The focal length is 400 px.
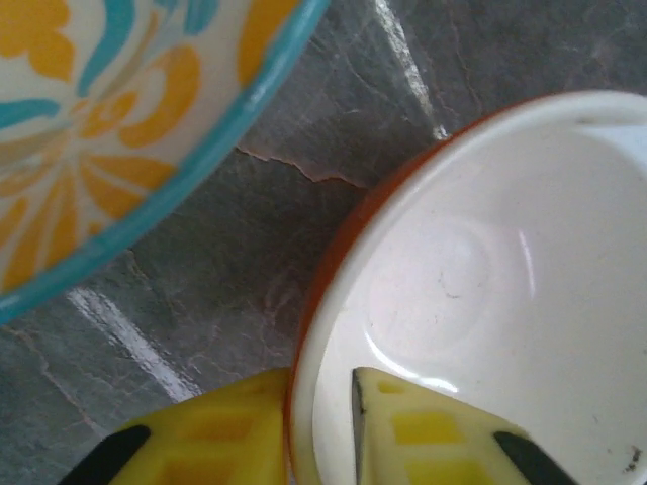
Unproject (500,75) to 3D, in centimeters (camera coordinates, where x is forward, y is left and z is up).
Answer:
(12.6, -5.8, 5.4)

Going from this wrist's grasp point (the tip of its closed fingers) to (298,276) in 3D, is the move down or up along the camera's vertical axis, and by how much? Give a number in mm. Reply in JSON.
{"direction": "up", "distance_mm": 24}

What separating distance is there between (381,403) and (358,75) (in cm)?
8.8

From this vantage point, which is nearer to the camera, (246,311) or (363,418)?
(363,418)

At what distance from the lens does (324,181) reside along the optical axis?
119mm

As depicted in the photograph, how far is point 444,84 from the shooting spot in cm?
12.1

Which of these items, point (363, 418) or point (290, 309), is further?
point (290, 309)

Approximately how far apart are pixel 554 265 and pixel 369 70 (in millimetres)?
84

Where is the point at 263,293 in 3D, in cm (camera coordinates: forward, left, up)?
(12.3, 1.7, -1.5)

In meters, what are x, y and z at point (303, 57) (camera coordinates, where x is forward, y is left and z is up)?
(0.108, 0.004, 0.051)

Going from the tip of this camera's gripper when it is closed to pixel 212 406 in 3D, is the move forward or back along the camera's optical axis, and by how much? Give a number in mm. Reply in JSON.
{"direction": "back", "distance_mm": 20}

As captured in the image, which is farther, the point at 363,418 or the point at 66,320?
the point at 66,320

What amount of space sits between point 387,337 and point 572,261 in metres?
0.063

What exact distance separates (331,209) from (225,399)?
0.065 metres

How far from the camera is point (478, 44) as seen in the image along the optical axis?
0.121 m

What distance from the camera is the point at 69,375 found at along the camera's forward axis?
0.368 feet

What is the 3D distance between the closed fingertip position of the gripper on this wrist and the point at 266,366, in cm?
4.1

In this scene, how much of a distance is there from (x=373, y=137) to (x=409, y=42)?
0.029 metres

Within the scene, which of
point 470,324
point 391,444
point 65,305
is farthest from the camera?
point 470,324

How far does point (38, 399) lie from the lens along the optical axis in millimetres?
111

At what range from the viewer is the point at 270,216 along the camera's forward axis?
0.384 feet

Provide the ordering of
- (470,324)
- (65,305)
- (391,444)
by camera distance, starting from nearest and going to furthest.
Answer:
(391,444)
(65,305)
(470,324)

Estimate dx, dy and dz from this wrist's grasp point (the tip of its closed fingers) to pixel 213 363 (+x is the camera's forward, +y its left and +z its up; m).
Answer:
(0.030, 0.034, -0.003)

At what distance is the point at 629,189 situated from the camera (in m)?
0.107

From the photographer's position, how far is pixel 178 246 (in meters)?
0.112

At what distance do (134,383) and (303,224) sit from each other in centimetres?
6.9

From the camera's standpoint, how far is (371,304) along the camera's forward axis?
12.1cm
